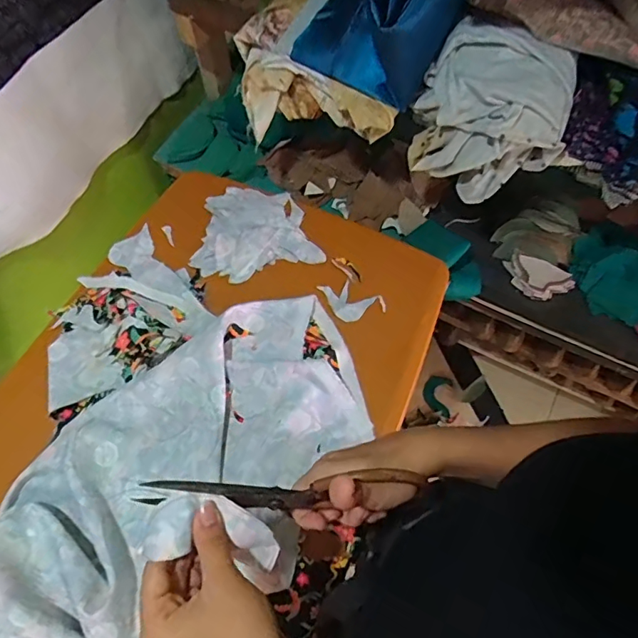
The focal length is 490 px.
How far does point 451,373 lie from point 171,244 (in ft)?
3.043

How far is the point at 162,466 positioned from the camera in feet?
1.887

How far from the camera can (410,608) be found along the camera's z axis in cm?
43.0

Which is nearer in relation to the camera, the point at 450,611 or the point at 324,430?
the point at 450,611

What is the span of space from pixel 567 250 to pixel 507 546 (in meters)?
0.567

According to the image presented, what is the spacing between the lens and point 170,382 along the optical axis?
622 mm

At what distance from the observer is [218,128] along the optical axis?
1.023 m

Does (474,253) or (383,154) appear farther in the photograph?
(383,154)

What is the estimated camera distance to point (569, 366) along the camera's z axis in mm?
986

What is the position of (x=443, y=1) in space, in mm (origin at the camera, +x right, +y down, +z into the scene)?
(149, -379, 573)

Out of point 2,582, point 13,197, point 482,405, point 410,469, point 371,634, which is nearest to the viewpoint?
point 410,469

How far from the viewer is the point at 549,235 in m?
0.827

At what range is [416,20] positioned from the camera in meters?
0.554

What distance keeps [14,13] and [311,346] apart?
1.987 feet

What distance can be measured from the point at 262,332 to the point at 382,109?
343 millimetres

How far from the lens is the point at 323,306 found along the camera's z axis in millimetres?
702

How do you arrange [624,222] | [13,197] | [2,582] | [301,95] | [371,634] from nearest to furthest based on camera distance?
[371,634], [2,582], [301,95], [13,197], [624,222]

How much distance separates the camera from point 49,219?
0.866 meters

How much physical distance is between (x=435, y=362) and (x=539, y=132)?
90.9cm

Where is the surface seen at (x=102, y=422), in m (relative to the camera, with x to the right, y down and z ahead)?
(-0.256, 0.122, 0.603)

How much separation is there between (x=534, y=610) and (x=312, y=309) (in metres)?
0.425

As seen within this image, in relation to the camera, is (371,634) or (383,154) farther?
(383,154)

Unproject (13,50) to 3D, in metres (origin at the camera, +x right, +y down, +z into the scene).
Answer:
(-0.423, -0.375, 0.697)
